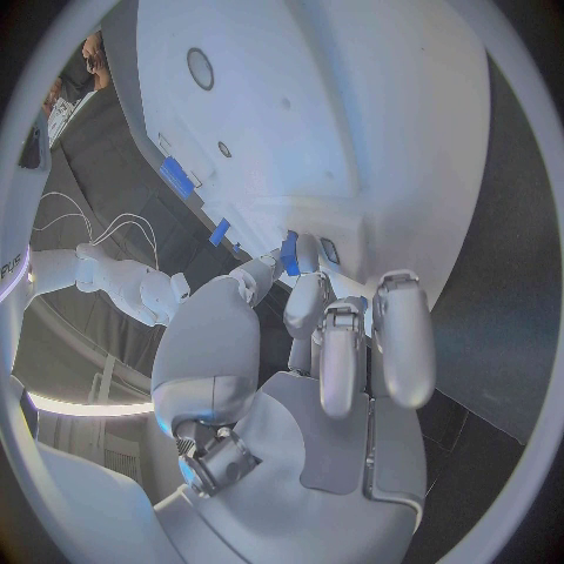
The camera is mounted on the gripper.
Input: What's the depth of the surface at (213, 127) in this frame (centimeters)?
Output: 8.5 cm.
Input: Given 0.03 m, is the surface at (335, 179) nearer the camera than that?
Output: No.
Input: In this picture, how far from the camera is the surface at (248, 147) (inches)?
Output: 3.2 in.
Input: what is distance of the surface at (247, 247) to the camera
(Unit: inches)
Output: 11.1 in.
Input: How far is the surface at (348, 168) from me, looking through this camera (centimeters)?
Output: 5.5 cm.
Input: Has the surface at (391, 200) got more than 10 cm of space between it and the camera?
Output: No.
